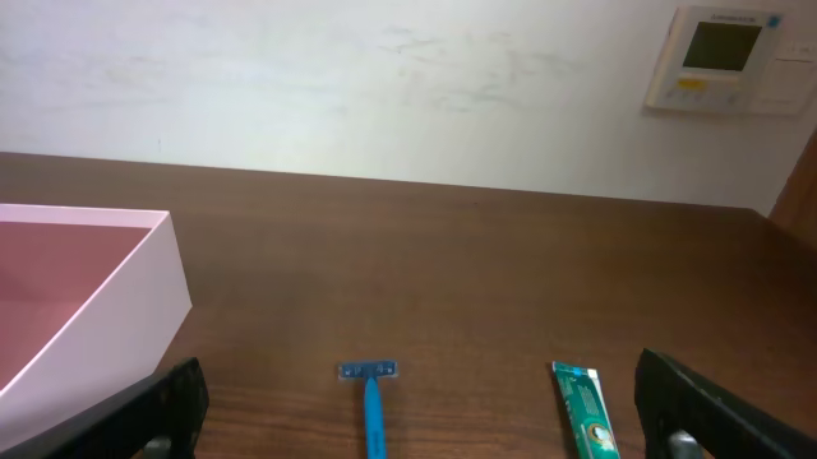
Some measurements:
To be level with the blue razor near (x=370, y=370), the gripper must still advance 0.159 metres.
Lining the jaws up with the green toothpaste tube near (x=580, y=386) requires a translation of 0.127 metres to the right and 0.158 metres down.
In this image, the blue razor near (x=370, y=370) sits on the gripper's left.
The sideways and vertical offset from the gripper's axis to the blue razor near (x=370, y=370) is 0.026 metres to the left and 0.148 metres down.
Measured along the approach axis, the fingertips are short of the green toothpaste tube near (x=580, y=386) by 0.154 metres.
